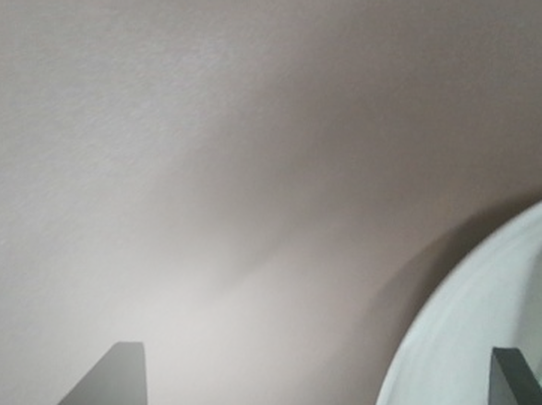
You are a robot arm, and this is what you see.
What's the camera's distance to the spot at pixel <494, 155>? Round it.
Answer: ~7 inches
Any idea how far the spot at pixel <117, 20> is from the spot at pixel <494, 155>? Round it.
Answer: ~5 inches
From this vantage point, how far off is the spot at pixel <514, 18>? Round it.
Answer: ~7 inches
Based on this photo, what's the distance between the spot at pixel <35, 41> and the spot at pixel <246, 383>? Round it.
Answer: ~5 inches
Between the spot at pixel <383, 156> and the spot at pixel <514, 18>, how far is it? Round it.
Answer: ~2 inches
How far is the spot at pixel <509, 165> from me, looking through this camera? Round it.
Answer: ~7 inches
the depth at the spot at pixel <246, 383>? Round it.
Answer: ~8 inches
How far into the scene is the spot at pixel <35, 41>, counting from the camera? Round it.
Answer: ~7 inches
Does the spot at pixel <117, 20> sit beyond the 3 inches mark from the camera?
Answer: yes
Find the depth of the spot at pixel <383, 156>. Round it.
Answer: ~7 inches
